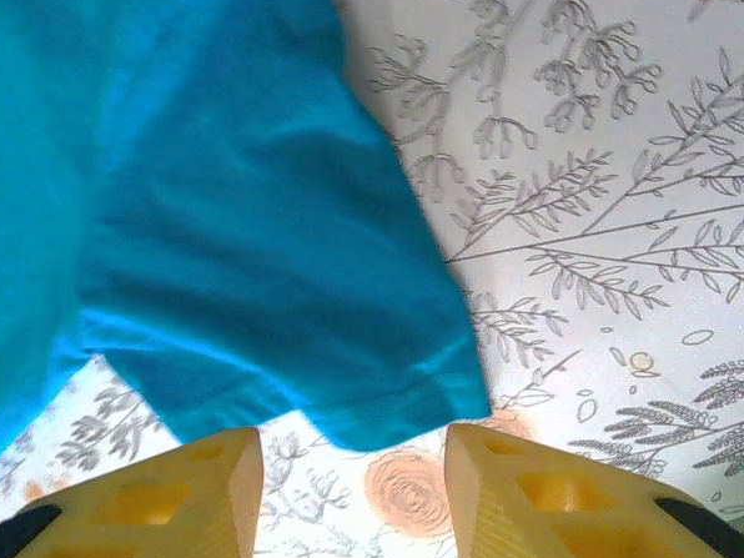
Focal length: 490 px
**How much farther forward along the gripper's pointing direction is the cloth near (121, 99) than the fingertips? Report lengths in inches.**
4.9 in

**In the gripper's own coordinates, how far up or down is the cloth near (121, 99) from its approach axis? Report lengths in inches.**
Up: 2.0 in

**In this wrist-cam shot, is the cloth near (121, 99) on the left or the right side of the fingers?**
Left

